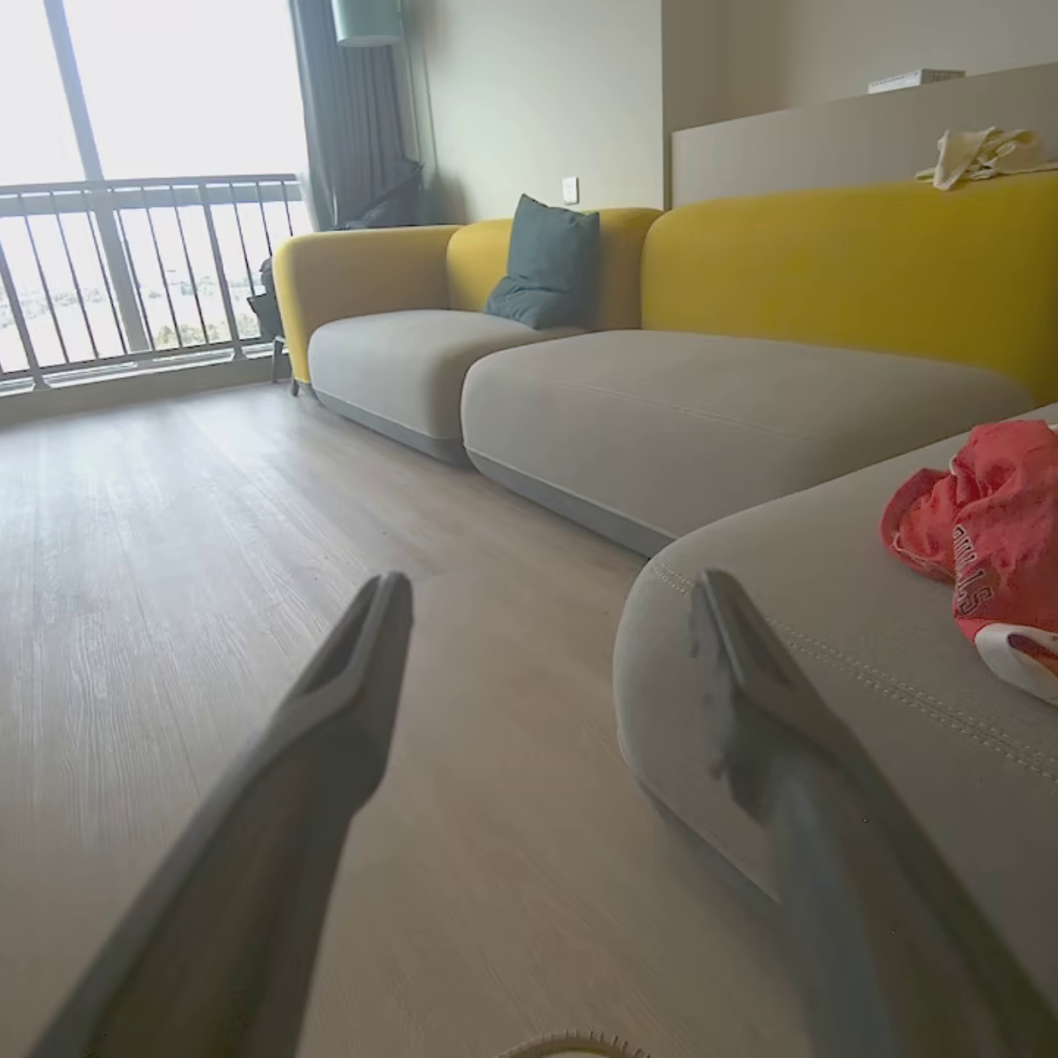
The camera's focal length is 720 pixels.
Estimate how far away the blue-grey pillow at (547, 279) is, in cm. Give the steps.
Physical size ≈ 31.9 cm
Edge pixels: (533, 326), (570, 210)
Size in the image = sqrt((570 - 533)^2 + (326 - 210)^2) = 122 px
Depth = focal length * physical size / size in the image = 720 * 31.9 / 122 = 188.3 cm
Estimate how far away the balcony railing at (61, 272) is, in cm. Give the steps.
Physical size ≈ 72.9 cm
Edge pixels: (55, 183), (68, 373)
Size in the image = sqrt((68 - 55)^2 + (373 - 183)^2) = 190 px
Depth = focal length * physical size / size in the image = 720 * 72.9 / 190 = 276.3 cm
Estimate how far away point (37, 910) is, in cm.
73.0
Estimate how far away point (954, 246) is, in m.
1.22
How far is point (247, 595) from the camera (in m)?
1.35
